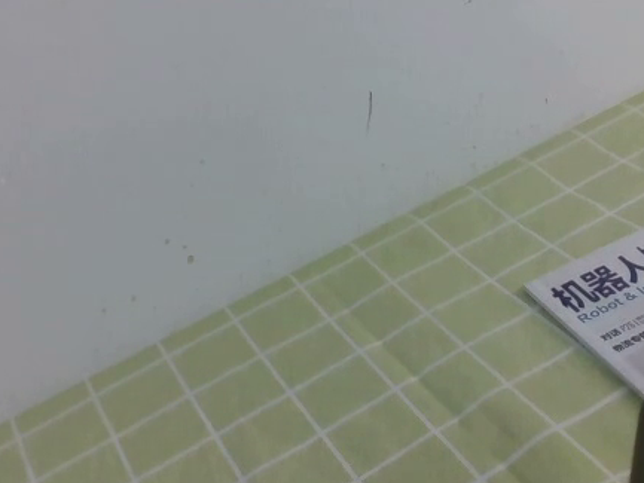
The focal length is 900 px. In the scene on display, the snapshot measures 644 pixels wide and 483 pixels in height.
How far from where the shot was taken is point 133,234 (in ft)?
1.886

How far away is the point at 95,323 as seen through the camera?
1.947ft

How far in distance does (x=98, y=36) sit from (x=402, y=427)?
275 mm

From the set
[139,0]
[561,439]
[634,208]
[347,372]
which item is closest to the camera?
[561,439]

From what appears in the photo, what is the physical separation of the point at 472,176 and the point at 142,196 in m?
0.253

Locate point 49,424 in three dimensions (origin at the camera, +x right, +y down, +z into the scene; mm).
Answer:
(-174, 117, 584)

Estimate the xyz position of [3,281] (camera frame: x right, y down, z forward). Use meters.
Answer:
(-0.191, 0.024, 0.550)

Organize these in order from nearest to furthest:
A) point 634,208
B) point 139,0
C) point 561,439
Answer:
point 561,439
point 139,0
point 634,208

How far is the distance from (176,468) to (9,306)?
145 millimetres

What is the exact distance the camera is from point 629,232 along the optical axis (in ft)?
1.898

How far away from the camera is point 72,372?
602 mm

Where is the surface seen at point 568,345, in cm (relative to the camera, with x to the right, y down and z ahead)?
(14.2, 6.0, 51.4)

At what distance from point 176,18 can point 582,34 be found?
0.310m

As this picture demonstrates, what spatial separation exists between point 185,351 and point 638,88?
1.343 feet

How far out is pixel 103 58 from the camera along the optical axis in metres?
0.512

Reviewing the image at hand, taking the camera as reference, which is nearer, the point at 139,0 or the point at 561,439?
the point at 561,439

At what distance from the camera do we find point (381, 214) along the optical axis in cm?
65.7

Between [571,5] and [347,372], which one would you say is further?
[571,5]

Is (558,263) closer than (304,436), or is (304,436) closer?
(304,436)

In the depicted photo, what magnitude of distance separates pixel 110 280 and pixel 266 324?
10.6cm

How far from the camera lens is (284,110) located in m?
0.581

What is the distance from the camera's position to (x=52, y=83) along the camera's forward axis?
506 mm

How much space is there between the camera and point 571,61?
66.5 cm
